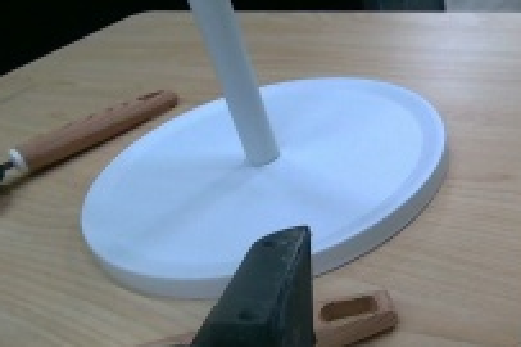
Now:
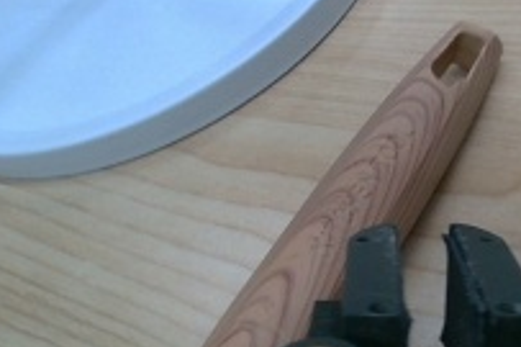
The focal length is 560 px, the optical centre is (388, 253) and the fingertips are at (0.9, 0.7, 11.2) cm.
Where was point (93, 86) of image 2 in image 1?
[229, 240]
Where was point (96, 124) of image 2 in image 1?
[230, 266]
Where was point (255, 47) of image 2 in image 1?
[353, 231]
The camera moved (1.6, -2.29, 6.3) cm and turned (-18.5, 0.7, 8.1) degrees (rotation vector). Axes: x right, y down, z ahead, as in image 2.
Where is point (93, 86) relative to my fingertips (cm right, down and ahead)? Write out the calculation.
Same point in image 1: (229, 240)
Lens distortion: small
Without the rotation = (229, 240) rotated by (18.5, -0.7, -8.1) degrees = (199, 77)
Parallax in x = 199 − 93 = 106 px
Pixels from centre = 199 − 388 = -189 px
Depth = (focal length × move right − pixels from centre × move ahead) ÷ parallax = (560 × 1.6 − (-189) × 6.3) ÷ 106 = (896 − (-1190.7)) ÷ 106 = 2086.7 ÷ 106 = 19.7 cm
Right of the camera ≈ -10.5 cm
Down from the camera ≈ -6.0 cm
From the fingertips = (right, down, depth) − fingertips = (-10.5, -6.0, 19.7) − (0.9, 0.7, 11.2) = (-11.4, -6.7, 8.5) cm
If I closed now, would that point be between the fingertips? no
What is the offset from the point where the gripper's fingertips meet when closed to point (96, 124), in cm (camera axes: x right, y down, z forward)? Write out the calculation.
Same point in image 1: (230, 266)
Lens distortion: small
Without the rotation = (230, 266) rotated by (18.5, -0.7, -8.1) degrees = (207, 105)
Parallax in x = 207 − 96 = 111 px
Pixels from centre = 207 − 388 = -181 px
Depth = (focal length × move right − pixels from centre × move ahead) ÷ parallax = (560 × 1.6 − (-181) × 6.3) ÷ 111 = (896 − (-1140.3)) ÷ 111 = 2036.3 ÷ 111 = 18.3 cm
Right of the camera = (x − centre x) × depth ÷ focal length = (96 − 388) × 18.3 ÷ 560 = -9.5 cm
Down from the camera = (y − centre y) × depth ÷ focal length = (124 − 253) × 18.3 ÷ 560 = -4.2 cm
From the fingertips = (right, down, depth) − fingertips = (-9.5, -4.2, 18.3) − (0.9, 0.7, 11.2) = (-10.4, -4.9, 7.1) cm
If I closed now, would that point be between the fingertips? no
